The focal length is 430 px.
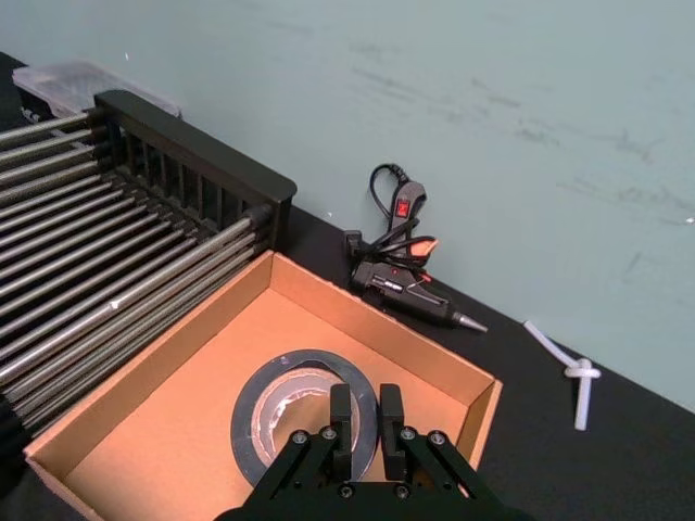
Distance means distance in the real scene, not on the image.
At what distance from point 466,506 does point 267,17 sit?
39.4cm

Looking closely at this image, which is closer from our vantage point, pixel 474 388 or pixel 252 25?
pixel 474 388

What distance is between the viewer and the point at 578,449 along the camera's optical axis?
31.8cm

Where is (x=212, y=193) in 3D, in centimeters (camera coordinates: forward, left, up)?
(36.8, 11.9, 6.3)

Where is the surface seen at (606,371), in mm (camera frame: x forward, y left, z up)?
(382, -231, -95)

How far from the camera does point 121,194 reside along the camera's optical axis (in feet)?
1.319

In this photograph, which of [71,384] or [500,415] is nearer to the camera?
[71,384]

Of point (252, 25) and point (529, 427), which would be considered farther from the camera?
point (252, 25)

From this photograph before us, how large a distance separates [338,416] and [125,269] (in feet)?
0.837

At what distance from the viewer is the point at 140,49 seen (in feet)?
1.529

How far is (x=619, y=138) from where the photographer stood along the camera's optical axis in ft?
0.941

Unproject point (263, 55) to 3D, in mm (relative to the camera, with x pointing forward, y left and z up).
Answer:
(391, 80, 195)

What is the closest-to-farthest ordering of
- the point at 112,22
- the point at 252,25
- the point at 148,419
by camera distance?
1. the point at 148,419
2. the point at 252,25
3. the point at 112,22

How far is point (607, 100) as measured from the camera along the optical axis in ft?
0.915

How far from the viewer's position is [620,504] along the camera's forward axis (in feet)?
0.963

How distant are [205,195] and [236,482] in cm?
22.9

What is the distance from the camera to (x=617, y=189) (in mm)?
304

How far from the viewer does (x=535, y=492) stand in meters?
0.287

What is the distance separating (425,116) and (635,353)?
26.9cm

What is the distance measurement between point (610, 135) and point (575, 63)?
5.4cm

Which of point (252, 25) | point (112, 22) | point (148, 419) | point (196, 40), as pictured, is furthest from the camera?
point (112, 22)

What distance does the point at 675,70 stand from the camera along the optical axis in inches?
10.04

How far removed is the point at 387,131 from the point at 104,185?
0.270m
